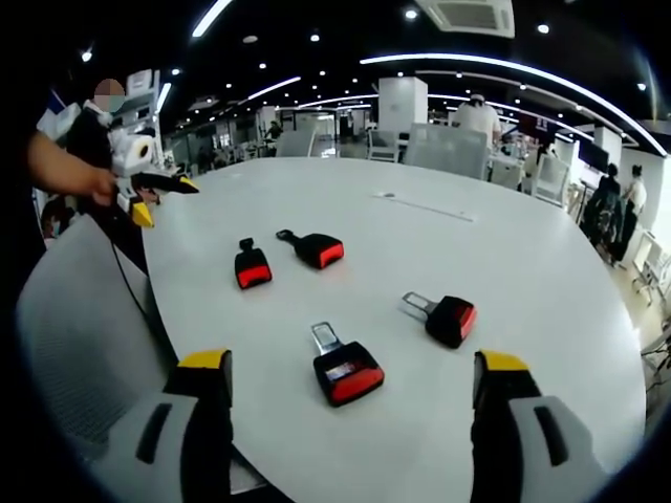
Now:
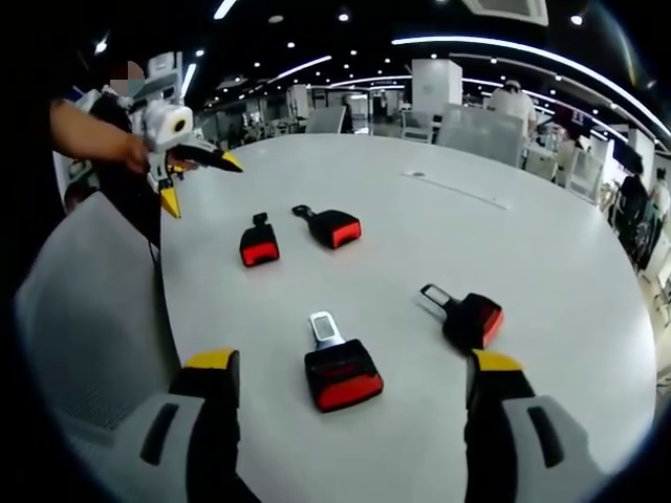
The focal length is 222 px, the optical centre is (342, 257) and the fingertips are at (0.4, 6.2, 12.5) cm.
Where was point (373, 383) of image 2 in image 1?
[376, 375]
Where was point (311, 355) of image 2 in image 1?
[319, 359]
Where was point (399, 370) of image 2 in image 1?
[395, 363]
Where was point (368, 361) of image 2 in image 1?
[369, 357]
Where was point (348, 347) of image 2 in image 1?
[350, 348]
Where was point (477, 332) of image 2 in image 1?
[455, 327]
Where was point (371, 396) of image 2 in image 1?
[375, 387]
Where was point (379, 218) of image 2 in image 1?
[357, 239]
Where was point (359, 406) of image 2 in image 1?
[365, 397]
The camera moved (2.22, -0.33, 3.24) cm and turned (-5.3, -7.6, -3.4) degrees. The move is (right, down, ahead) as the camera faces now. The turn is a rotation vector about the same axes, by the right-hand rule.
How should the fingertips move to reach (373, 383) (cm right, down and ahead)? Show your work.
In image 1: (376, 375)
Lens distortion: large, but it mostly cancels out here
Without the rotation = (376, 375) rotated by (5.3, 7.6, 3.4) degrees = (398, 355)
Parallax in y = 355 − 383 = -28 px
Pixels from centre = 355 − 257 = 98 px
Depth = (focal length × move down − pixels from centre × move ahead) / parallax = (222 × (-0.33) − 98 × 3.24) / (-28) = (-73.26 − 317.52) / (-28) = -390.78 / (-28) = 14.0 cm
Right of the camera ≈ 2.2 cm
Down from the camera ≈ 8.9 cm
From the fingertips = (right, down, depth) − fingertips = (2.2, 8.9, 14.0) − (0.4, 6.2, 12.5) = (1.8, 2.7, 1.5) cm
Is that point where the fingertips would close? no
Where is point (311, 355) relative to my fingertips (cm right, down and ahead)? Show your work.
In image 1: (319, 359)
Lens distortion: small
Without the rotation = (319, 359) rotated by (5.3, 7.6, 3.4) degrees = (344, 334)
Parallax in x = 344 − 311 = 33 px
Pixels from centre = 344 − 342 = 2 px
Depth = (focal length × move right − pixels from centre × move ahead) / parallax = (222 × 2.22 − 2 × 3.24) / 33 = (492.84 − 6.48) / 33 = 486.36 / 33 = 14.7 cm
Right of the camera ≈ -2.2 cm
Down from the camera ≈ 7.0 cm
From the fingertips = (right, down, depth) − fingertips = (-2.2, 7.0, 14.7) − (0.4, 6.2, 12.5) = (-2.6, 0.8, 2.2) cm
Is that point where the fingertips would close? no
